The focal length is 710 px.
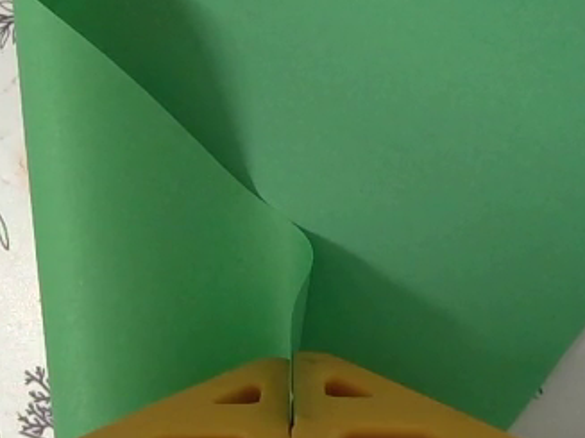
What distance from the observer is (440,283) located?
9.6 centimetres

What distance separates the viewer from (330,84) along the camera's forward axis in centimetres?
9.9

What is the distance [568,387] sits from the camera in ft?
0.30

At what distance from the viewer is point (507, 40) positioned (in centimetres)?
9.3

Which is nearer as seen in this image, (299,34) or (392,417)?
(392,417)

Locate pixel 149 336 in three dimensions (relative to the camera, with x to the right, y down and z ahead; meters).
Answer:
(-0.019, 0.016, 0.097)

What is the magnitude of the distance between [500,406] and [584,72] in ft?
0.15

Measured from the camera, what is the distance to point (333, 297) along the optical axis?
0.10m

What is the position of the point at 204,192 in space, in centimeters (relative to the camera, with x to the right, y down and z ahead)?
(-1.2, -0.4, 10.0)

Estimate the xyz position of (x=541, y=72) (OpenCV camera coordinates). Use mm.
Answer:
(33, -19, 92)

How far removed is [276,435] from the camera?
0.241 feet

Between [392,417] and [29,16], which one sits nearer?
[392,417]

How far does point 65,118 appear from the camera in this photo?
0.319 ft

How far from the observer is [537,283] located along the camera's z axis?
93mm

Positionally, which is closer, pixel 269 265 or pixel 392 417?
pixel 392 417

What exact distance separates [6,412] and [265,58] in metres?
0.07

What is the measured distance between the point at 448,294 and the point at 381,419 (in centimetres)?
2.5

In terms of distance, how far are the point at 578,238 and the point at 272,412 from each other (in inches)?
1.76

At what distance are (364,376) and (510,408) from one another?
2.2cm

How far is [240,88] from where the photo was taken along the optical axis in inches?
4.02
